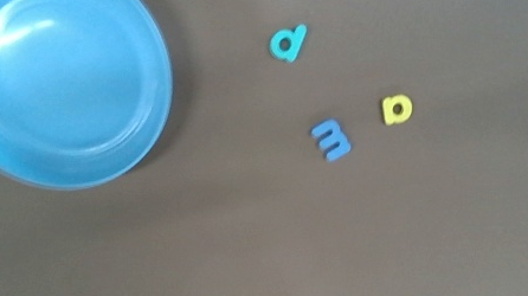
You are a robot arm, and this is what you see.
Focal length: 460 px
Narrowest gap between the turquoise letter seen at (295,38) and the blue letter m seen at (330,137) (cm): 6.2 cm
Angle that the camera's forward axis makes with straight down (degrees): 19°
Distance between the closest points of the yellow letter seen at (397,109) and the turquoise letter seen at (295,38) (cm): 8.7 cm
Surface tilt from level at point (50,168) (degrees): 34°
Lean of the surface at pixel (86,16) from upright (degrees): 87°
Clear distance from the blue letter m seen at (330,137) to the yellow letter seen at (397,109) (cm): 3.7 cm
